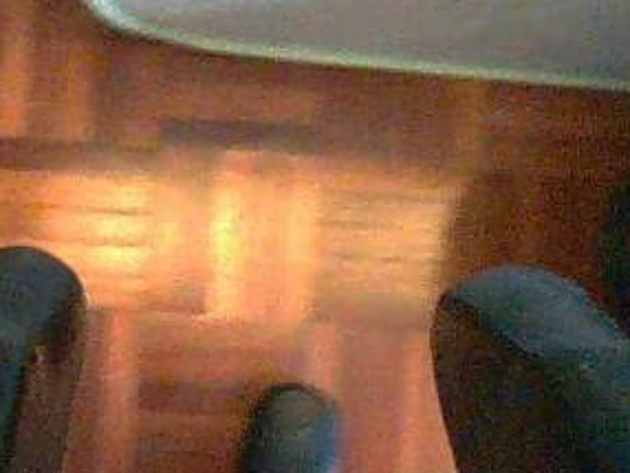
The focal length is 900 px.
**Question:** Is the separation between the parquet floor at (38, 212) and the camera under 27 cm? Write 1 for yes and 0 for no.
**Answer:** 0

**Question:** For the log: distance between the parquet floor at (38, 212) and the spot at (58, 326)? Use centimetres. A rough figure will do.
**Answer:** 59 cm

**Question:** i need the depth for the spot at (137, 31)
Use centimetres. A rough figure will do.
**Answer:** 66 cm

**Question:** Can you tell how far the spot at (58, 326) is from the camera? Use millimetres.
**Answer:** 85 mm

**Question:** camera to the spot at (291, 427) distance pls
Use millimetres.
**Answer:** 638 mm

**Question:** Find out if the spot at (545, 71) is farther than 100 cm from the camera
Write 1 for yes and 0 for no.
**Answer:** 0

